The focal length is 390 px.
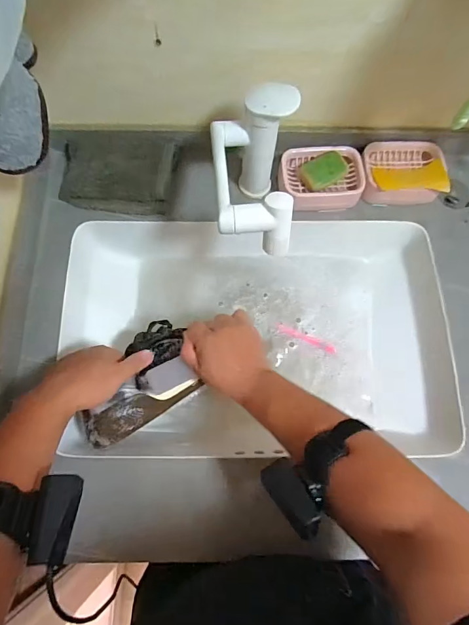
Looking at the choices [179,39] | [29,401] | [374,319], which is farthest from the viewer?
[374,319]

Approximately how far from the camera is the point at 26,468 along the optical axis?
0.36 metres

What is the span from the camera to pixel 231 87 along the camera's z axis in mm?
539

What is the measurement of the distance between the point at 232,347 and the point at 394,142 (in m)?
0.43

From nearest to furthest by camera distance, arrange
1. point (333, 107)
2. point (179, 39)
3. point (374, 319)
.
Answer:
1. point (179, 39)
2. point (333, 107)
3. point (374, 319)

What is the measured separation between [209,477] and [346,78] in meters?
0.57

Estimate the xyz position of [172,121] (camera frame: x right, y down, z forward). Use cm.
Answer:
(-8.7, -26.9, 54.9)

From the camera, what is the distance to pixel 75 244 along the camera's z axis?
58.0 centimetres

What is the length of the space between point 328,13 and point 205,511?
62.9 cm

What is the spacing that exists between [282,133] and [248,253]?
19.5cm

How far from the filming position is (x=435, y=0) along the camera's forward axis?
42.9 centimetres

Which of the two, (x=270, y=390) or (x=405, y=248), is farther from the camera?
(x=405, y=248)

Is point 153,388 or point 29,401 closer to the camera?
point 29,401

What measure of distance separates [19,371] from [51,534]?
267mm

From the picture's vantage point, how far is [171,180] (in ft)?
2.02

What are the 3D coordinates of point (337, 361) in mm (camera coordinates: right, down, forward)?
(166, 79, 628)

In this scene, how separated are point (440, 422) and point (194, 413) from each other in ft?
1.15

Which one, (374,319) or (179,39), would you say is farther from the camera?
(374,319)

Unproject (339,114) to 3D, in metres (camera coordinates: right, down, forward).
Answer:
(0.159, -0.299, 0.589)

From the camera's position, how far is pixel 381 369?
0.62 metres

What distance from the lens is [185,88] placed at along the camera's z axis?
0.52 m

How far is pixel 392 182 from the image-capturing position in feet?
1.94

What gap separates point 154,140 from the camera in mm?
577
